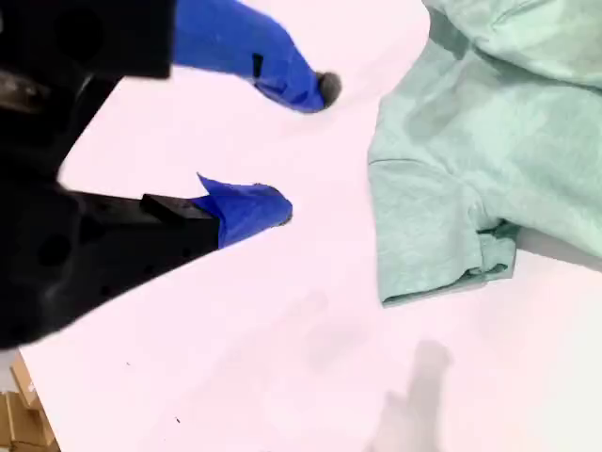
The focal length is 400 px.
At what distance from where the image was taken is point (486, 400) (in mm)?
136

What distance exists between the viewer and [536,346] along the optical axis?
0.435 feet

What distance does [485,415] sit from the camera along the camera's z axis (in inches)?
5.32

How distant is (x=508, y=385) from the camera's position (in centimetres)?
13.4

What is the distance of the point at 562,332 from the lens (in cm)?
13.0

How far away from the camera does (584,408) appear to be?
0.120 m

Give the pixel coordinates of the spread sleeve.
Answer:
(428, 231)

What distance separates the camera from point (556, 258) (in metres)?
0.140

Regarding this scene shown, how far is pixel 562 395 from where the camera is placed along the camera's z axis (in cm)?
12.5
